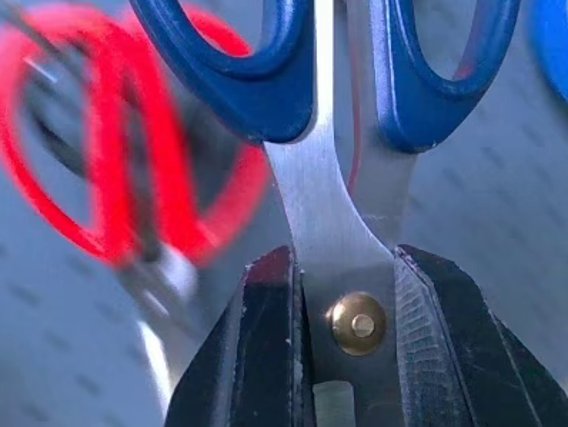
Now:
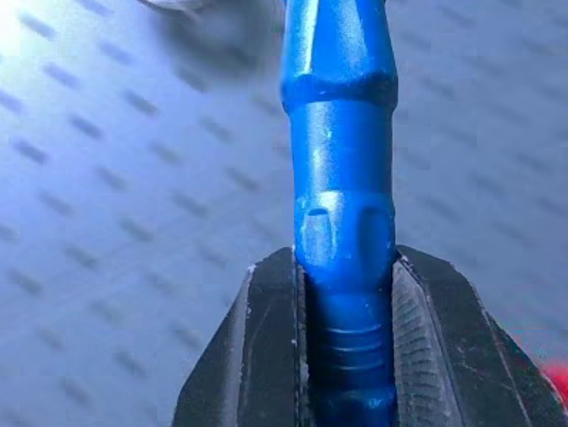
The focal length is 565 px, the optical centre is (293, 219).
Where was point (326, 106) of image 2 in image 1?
moved
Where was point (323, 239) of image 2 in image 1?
moved
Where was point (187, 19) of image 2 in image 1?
out of view
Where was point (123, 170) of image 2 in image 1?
out of view
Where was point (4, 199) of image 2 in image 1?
out of view
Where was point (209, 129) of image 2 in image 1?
out of view
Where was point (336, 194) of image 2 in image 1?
moved
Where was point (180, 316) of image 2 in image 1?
out of view
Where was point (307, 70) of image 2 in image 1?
moved
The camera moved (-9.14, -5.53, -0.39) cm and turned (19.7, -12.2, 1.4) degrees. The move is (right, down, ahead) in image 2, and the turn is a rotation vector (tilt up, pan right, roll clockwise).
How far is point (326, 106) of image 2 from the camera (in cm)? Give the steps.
In image 1: it moved, so can't triangulate
Estimated depth ≈ 9.8 cm
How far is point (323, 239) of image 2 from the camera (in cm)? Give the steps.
In image 1: it moved, so can't triangulate
Estimated depth ≈ 9.3 cm
